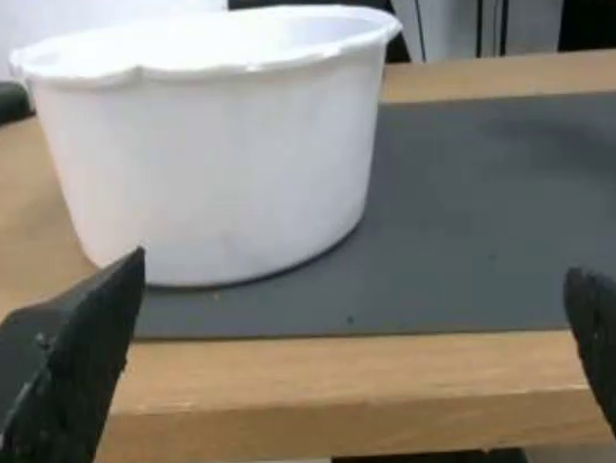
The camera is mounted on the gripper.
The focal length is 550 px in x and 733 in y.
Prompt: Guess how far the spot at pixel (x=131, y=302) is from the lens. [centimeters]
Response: The distance between the lens and the spot at pixel (x=131, y=302) is 12.3 centimetres.

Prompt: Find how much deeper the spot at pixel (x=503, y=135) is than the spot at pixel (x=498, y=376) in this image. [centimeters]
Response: Relative to the spot at pixel (x=498, y=376), the spot at pixel (x=503, y=135) is further back by 26.3 centimetres.

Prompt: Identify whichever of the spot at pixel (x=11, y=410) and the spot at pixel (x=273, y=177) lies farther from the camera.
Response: Between the spot at pixel (x=11, y=410) and the spot at pixel (x=273, y=177), the object deeper in the scene is the spot at pixel (x=273, y=177).

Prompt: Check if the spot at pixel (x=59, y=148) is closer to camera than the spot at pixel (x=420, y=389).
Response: Nope.

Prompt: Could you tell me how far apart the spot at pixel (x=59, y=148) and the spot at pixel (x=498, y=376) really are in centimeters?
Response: The distance separating the spot at pixel (x=59, y=148) and the spot at pixel (x=498, y=376) is roughly 23.9 centimetres.

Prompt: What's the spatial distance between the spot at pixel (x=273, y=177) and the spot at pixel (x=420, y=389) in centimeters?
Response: The actual distance between the spot at pixel (x=273, y=177) and the spot at pixel (x=420, y=389) is close to 11.0 centimetres.

